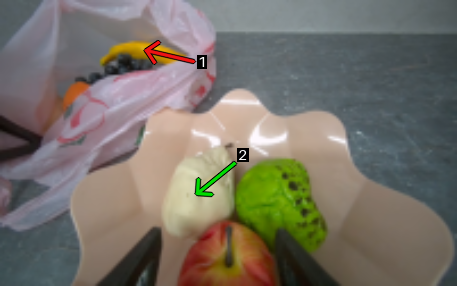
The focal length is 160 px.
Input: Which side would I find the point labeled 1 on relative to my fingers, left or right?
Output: left
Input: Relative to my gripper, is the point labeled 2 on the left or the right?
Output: left
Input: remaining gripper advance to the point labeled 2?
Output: around 3.3 cm
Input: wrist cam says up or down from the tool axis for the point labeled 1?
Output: up
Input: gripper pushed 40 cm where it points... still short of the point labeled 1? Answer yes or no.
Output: no
